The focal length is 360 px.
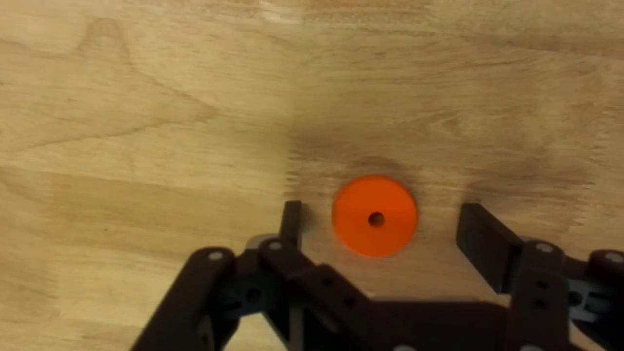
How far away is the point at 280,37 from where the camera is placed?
0.153 m

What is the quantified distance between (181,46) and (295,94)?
0.177 feet

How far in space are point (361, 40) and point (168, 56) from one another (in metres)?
0.084

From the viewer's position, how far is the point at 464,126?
0.155m

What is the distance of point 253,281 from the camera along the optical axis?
11.3 centimetres

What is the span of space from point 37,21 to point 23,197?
82mm

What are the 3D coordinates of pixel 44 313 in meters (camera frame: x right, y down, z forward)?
(-0.139, 0.070, 0.185)

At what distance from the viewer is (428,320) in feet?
0.291

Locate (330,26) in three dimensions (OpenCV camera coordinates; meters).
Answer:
(0.007, -0.064, 0.151)

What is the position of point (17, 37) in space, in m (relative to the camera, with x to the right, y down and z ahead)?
(-0.132, -0.063, 0.160)

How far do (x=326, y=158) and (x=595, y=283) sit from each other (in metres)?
0.104

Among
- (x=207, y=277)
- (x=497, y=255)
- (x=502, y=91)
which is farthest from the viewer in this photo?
(x=502, y=91)

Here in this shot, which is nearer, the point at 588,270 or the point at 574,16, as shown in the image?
the point at 588,270

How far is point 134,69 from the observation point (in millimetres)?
159

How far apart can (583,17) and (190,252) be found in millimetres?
199

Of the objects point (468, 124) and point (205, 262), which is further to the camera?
point (468, 124)

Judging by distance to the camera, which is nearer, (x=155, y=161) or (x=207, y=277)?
(x=207, y=277)

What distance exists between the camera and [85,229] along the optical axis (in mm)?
175

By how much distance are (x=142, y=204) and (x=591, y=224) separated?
0.676 feet

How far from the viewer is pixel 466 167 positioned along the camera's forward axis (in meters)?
0.158

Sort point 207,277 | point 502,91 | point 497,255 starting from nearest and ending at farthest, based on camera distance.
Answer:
1. point 207,277
2. point 497,255
3. point 502,91

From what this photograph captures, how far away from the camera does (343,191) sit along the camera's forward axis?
0.159 m

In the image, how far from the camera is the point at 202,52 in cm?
15.6
